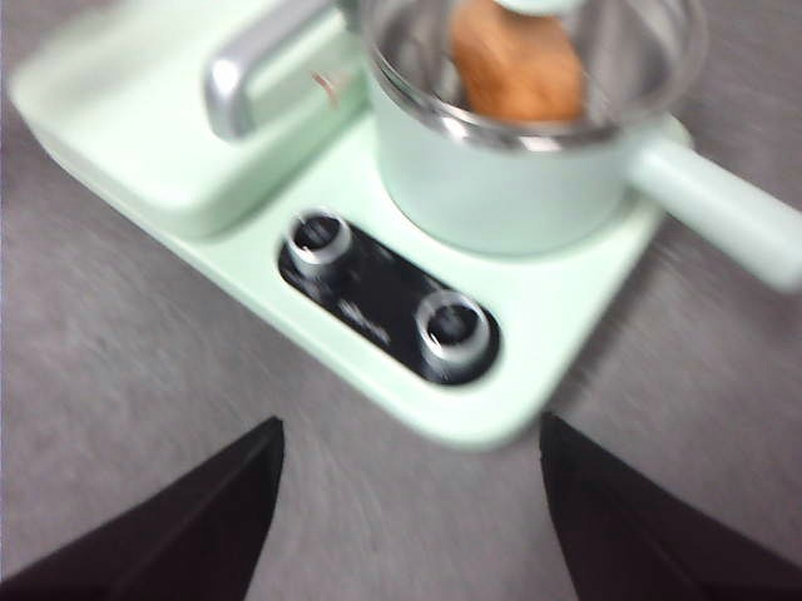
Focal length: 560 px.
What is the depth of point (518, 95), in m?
0.268
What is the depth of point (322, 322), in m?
0.291
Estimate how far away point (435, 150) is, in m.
0.258
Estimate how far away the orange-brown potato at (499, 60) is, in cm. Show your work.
True size ≈ 6.6 cm
Edges: (454, 60), (579, 60)
Apparent size = 579 − 454 = 125 px
Distance = focal length × true size / apparent size = 560 × 6.6 / 125 = 29.6 cm
